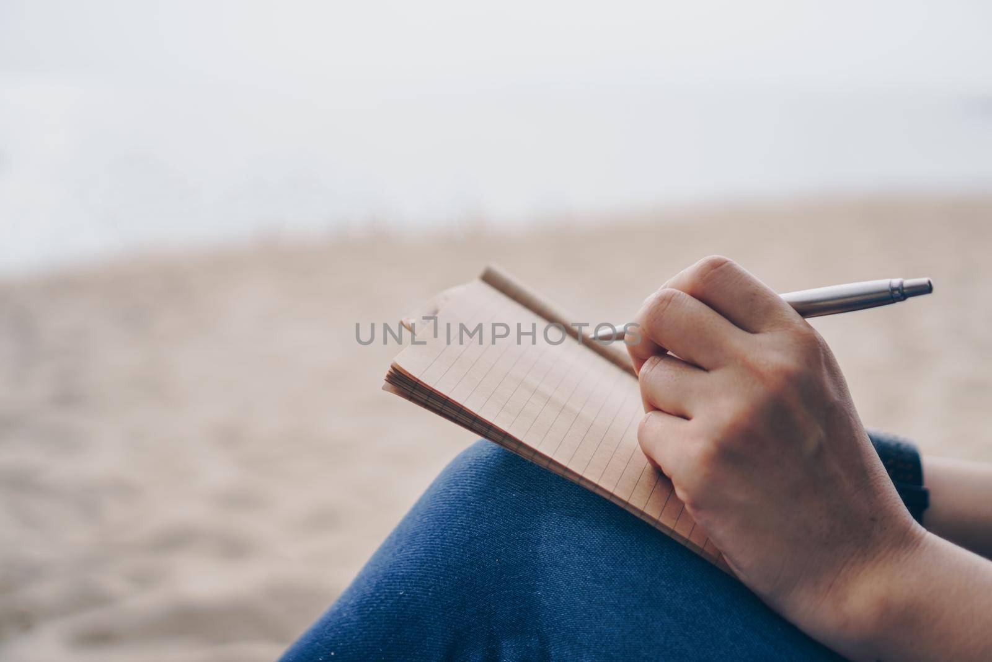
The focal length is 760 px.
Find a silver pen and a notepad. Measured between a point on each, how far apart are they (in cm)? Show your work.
Silver pen: at (833, 299), depth ≈ 27.5 cm
Notepad: at (538, 395), depth ≈ 28.6 cm
Gap in the image plane ≈ 11.2 cm
Depth gap = 28.6 - 27.5 = 1.1 cm
Straight-line distance = √(gap in the image plane² + depth gap²) = √(11.2² + 1.1²) = 11.3 cm
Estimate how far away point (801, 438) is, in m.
0.246
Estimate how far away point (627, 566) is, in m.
0.263
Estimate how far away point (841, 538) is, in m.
0.245
